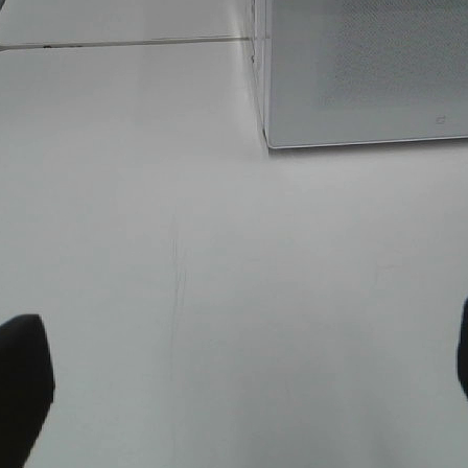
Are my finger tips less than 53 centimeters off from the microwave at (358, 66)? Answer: yes
